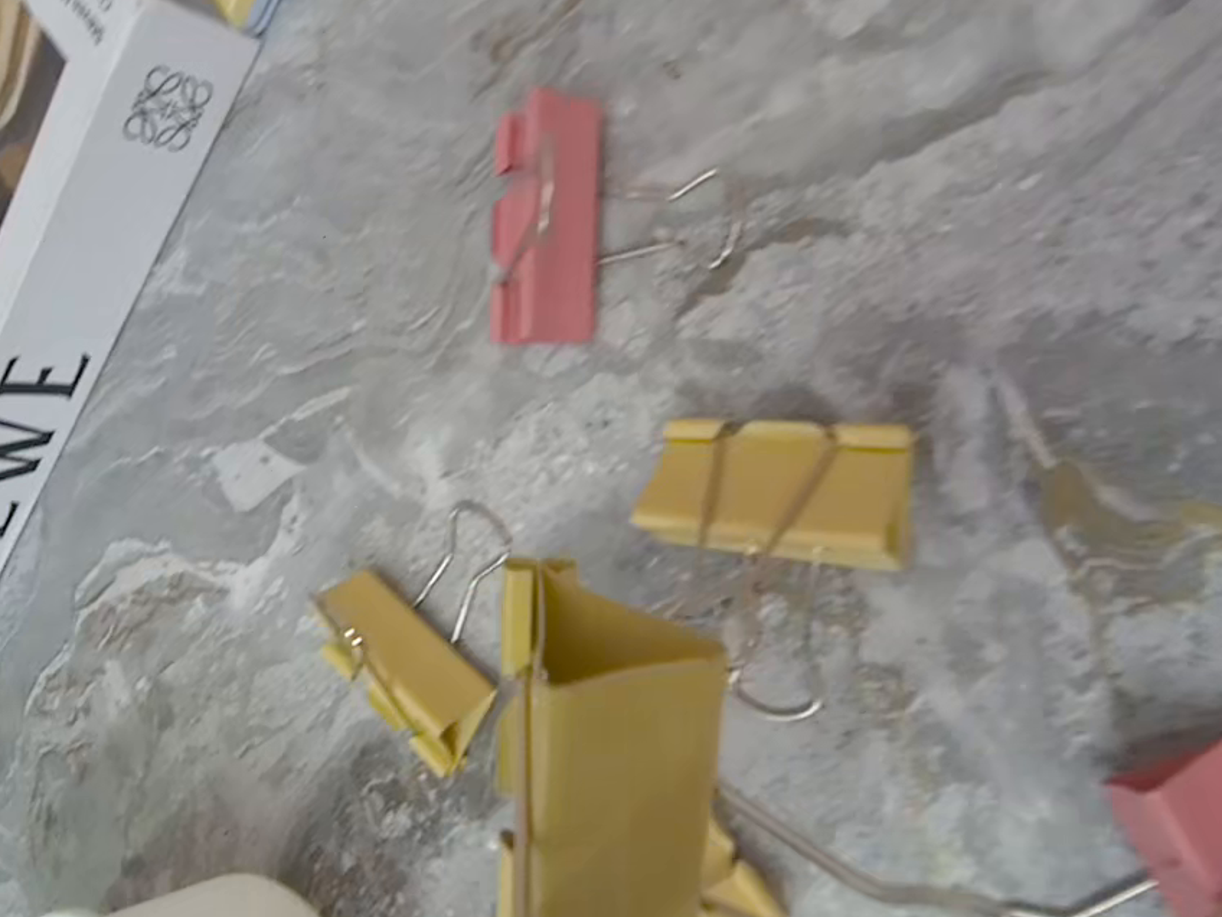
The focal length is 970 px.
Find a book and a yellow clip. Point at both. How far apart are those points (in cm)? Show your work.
Book: pixel (10, 69), depth: about 28.4 cm
Yellow clip: pixel (799, 490), depth: about 18.9 cm
Difference in the image plane: about 23.5 cm
Depth difference = 28.4 - 18.9 = 9.5 cm
Distance = sqrt(difference in the image plane^2 + depth difference^2) = sqrt(23.5^2 + 9.5^2) = 25.3 cm
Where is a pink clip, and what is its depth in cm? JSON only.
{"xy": [548, 142], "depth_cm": 21.2}
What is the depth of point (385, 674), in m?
0.243
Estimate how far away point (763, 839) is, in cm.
21.2
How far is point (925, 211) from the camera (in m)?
0.188
